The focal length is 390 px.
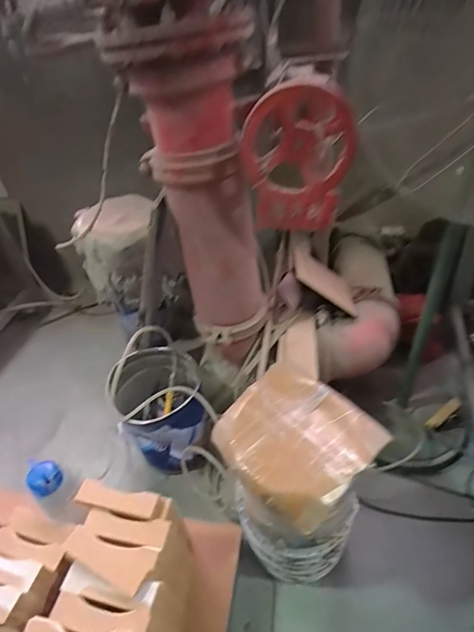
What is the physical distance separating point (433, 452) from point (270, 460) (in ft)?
2.424

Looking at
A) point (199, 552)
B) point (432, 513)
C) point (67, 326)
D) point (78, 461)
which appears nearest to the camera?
point (199, 552)

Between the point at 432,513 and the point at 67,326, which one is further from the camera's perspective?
the point at 67,326

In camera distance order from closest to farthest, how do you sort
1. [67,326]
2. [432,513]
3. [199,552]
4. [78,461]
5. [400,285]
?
[199,552], [432,513], [78,461], [400,285], [67,326]

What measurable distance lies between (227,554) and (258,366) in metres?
0.509

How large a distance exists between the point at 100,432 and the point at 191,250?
0.911 m

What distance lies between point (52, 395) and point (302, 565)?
1312mm

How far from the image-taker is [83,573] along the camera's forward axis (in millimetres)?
793

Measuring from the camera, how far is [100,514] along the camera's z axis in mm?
875

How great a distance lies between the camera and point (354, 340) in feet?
4.056

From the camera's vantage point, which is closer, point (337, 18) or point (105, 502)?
point (105, 502)

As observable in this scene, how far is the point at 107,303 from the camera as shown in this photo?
215.0 centimetres

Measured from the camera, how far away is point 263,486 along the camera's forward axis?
0.764 metres

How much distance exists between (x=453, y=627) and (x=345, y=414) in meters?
0.661

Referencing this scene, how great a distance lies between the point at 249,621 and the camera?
1.024 metres

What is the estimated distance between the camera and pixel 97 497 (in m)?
0.913

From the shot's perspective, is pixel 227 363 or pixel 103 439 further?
pixel 103 439

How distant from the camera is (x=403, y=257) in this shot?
157.3 centimetres

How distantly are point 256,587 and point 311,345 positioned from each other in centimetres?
68.1

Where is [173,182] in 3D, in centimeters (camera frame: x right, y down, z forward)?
(-15.2, -32.2, 94.7)

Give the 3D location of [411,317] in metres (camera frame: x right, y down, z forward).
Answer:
(0.653, 0.006, 1.473)

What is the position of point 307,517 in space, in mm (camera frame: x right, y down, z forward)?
(129, 372, 726)

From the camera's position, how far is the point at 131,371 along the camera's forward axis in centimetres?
136.0
